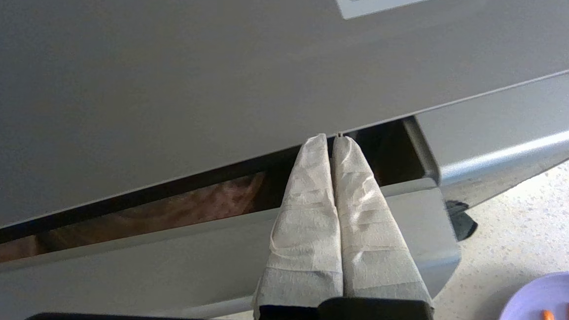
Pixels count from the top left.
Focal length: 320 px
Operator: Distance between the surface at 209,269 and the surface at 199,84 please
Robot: Looks like 7.8 cm.
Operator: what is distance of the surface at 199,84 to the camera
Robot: Around 14.1 cm.
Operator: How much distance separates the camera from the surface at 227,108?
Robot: 13.5 cm from the camera.
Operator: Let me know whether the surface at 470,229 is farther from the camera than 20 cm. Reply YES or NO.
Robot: YES
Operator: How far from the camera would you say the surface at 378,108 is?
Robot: It's roughly 12.7 cm from the lens.
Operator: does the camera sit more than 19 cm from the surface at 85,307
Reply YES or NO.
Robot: NO
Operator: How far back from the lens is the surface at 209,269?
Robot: The depth is 11.5 cm.
